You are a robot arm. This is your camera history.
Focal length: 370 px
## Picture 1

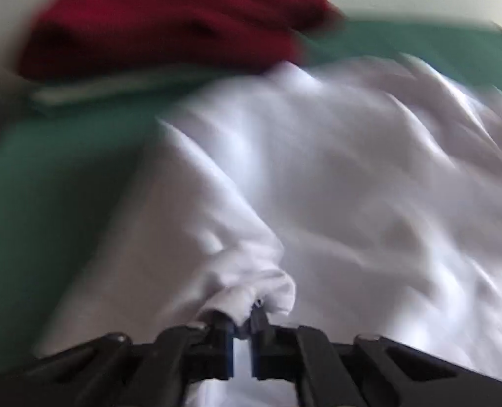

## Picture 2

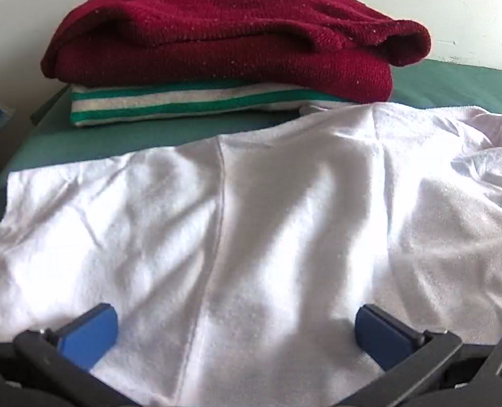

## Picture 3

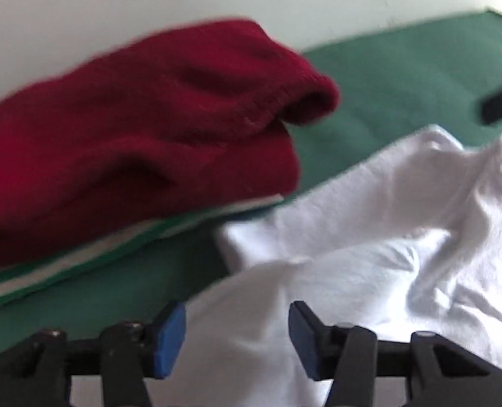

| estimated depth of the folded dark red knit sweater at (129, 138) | 229 mm |
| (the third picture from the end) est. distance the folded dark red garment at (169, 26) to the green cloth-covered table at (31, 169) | 182 mm |
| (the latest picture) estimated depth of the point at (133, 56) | 284 mm |
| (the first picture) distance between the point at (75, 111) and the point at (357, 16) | 444 mm |
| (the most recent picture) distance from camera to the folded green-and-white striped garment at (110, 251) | 252 mm |
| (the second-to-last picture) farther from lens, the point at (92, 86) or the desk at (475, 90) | the desk at (475, 90) |
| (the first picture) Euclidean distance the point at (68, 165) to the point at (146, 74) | 122 mm |
